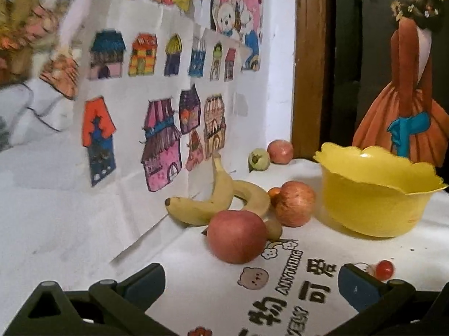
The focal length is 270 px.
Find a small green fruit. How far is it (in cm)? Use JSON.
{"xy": [259, 159], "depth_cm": 60.6}
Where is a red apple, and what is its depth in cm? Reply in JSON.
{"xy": [237, 236], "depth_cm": 30.1}
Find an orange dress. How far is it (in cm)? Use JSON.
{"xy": [410, 93], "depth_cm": 88.1}
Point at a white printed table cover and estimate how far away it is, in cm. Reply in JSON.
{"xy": [432, 257], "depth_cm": 32.7}
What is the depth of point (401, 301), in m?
0.077
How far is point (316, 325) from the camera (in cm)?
23.5
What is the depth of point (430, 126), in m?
0.964
